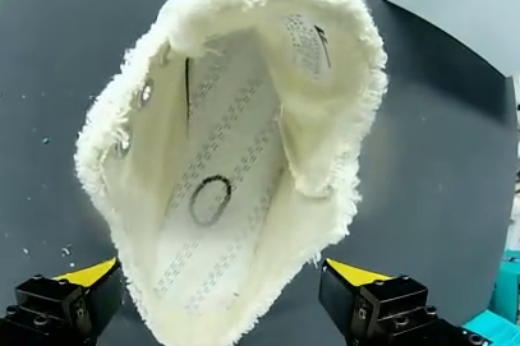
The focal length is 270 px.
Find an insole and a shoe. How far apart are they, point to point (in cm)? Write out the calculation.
Insole: at (224, 190), depth ≈ 16.4 cm
Shoe: at (220, 143), depth ≈ 16.2 cm
Gap in the image plane ≈ 2.9 cm
Depth gap = 16.4 - 16.2 = 0.2 cm
Distance = √(gap in the image plane² + depth gap²) = √(2.9² + 0.2²) = 2.9 cm
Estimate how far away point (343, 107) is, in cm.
7.4
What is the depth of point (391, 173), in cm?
19.1
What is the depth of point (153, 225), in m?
0.139
